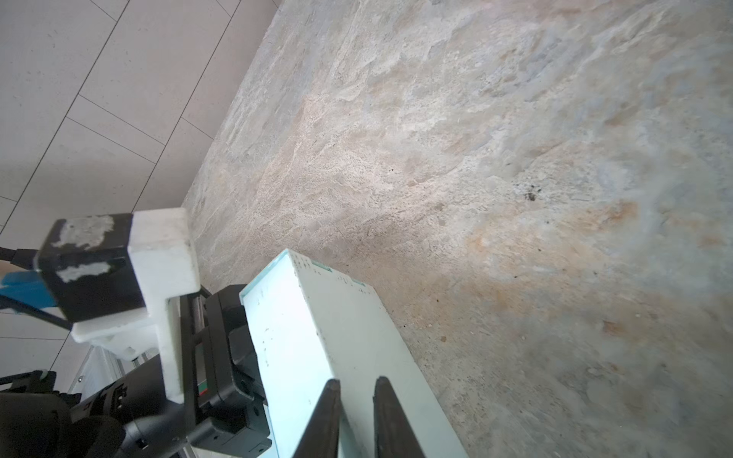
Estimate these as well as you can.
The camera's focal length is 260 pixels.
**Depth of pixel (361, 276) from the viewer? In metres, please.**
0.227

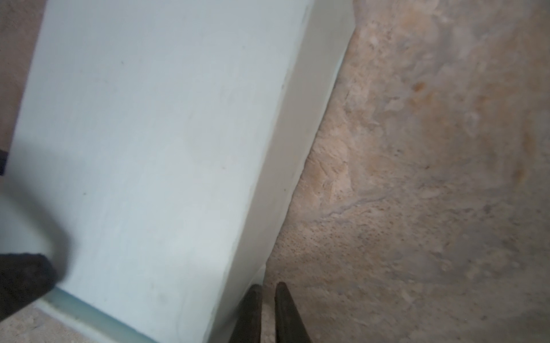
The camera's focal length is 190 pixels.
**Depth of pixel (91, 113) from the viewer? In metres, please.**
0.077

